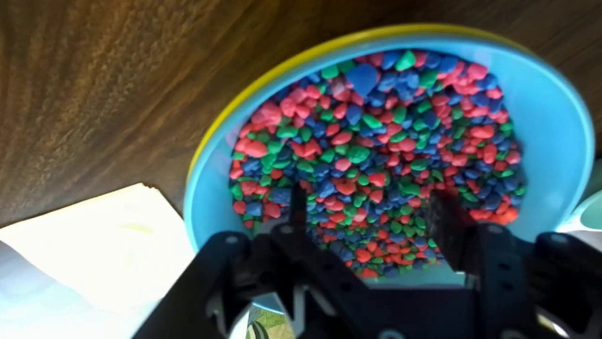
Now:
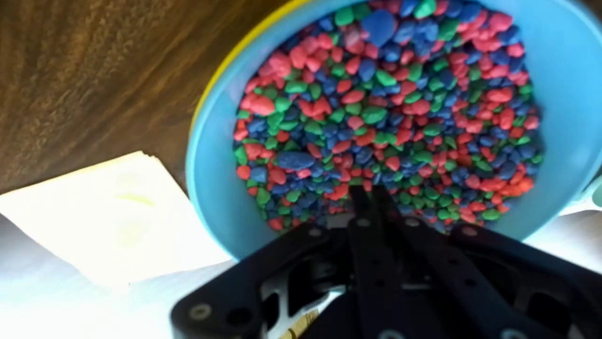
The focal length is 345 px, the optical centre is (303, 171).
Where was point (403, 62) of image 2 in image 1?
[388, 107]
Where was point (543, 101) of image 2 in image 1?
[523, 138]
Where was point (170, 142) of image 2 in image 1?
[170, 174]
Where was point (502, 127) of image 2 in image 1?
[486, 161]
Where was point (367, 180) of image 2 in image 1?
[358, 211]
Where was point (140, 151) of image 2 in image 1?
[140, 183]
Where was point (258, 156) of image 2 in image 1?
[253, 193]
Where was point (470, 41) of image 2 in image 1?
[450, 86]
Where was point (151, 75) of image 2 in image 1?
[150, 114]
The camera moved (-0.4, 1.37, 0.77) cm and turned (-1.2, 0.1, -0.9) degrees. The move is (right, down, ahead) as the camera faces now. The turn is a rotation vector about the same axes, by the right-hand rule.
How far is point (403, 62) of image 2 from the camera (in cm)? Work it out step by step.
In image 1: (388, 107)
Lens distortion: small
Corrected for the turn = (388, 107) rotated by (1.2, -0.1, 0.9) degrees = (389, 101)
Disparity in y = 101 − 62 = 39 px
Pixels from centre = 101 − 171 = -70 px
Depth = (focal length × move down − pixels from centre × move ahead) / disparity = (345 × 1.37 − (-70) × 0.77) / 39 = (472.65 − (-53.9)) / 39 = 526.55 / 39 = 13.5 cm
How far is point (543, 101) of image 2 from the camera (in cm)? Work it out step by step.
In image 1: (523, 138)
Lens distortion: small
Corrected for the turn = (523, 138) rotated by (1.2, -0.1, 0.9) degrees = (523, 134)
Disparity in y = 134 − 101 = 33 px
Pixels from centre = 134 − 171 = -37 px
Depth = (focal length × move down − pixels from centre × move ahead) / disparity = (345 × 1.37 − (-37) × 0.77) / 33 = (472.65 − (-28.49)) / 33 = 501.14 / 33 = 15.2 cm
